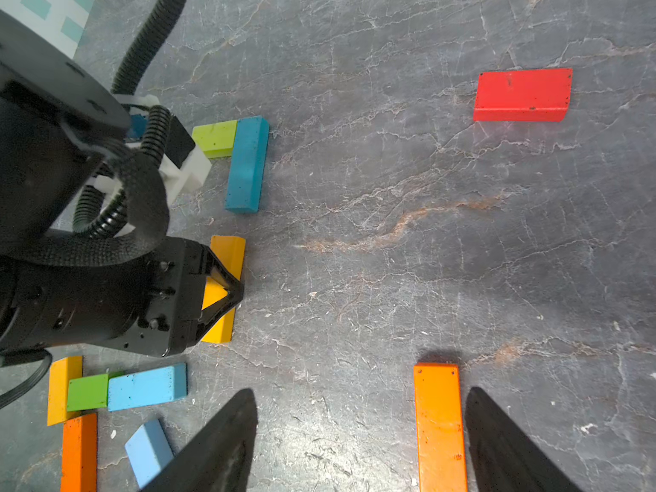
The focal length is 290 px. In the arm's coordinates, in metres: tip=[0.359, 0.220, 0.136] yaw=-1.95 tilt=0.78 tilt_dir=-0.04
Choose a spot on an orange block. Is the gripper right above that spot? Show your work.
Orange block: pixel (79, 445)
Going straight down, the gripper lands at: (414, 370)
Error right in the image ≈ -0.335 m
Error up in the image ≈ -0.080 m
Image right, in the arm's axes = (cos(yaw), sin(yaw)) = (cos(-1.95), sin(-1.95)) = (-0.370, -0.929)
Image up, in the arm's axes = (-sin(yaw), cos(yaw)) = (0.929, -0.370)
Move = error right × image right + error up × image up = -0.335 × (-0.370, -0.929) + (-0.080) × (0.929, -0.370) = (0.050, 0.341) m
Target = tip + move = (0.359, 0.220) + (0.050, 0.341) = (0.409, 0.561) m
Distance to move = √(0.050² + 0.341²) = 0.345 m
Lined up (within 0.02 m)? 0.345 ≥ 0.02, so no
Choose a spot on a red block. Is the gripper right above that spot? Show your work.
Red block: pixel (529, 95)
Going straight down, the gripper lands at: (414, 370)
Error right in the image ≈ 0.091 m
Error up in the image ≈ 0.177 m
Image right, in the arm's axes = (cos(yaw), sin(yaw)) = (cos(-1.95), sin(-1.95)) = (-0.370, -0.929)
Image up, in the arm's axes = (-sin(yaw), cos(yaw)) = (0.929, -0.370)
Move = error right × image right + error up × image up = 0.091 × (-0.370, -0.929) + 0.177 × (0.929, -0.370) = (0.131, -0.150) m
Target = tip + move = (0.359, 0.220) + (0.131, -0.150) = (0.490, 0.070) m
Distance to move = √(0.131² + (-0.150)²) = 0.199 m
Lined up (within 0.02 m)? 0.199 ≥ 0.02, so no
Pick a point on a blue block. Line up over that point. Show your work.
Blue block: pixel (153, 387)
Going straight down, the gripper lands at: (414, 370)
Error right in the image ≈ -0.243 m
Error up in the image ≈ -0.023 m
Image right, in the arm's axes = (cos(yaw), sin(yaw)) = (cos(-1.95), sin(-1.95)) = (-0.370, -0.929)
Image up, in the arm's axes = (-sin(yaw), cos(yaw)) = (0.929, -0.370)
Move = error right × image right + error up × image up = -0.243 × (-0.370, -0.929) + (-0.023) × (0.929, -0.370) = (0.069, 0.234) m
Target = tip + move = (0.359, 0.220) + (0.069, 0.234) = (0.428, 0.454) m
Distance to move = √(0.069² + 0.234²) = 0.244 m
Already lined up (within 0.02 m)? 0.244 ≥ 0.02, so no
